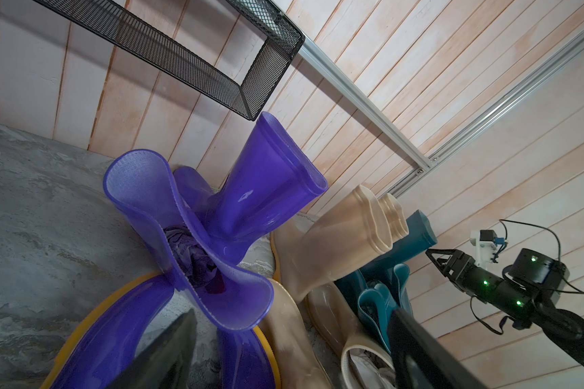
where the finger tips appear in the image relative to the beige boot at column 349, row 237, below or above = below
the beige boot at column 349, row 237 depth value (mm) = 392
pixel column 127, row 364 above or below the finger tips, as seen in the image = below
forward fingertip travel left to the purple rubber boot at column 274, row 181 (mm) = 259
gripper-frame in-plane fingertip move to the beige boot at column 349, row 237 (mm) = 98 to the right, then 156 down
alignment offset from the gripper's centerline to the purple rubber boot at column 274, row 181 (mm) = 28 to the left, then 61 down
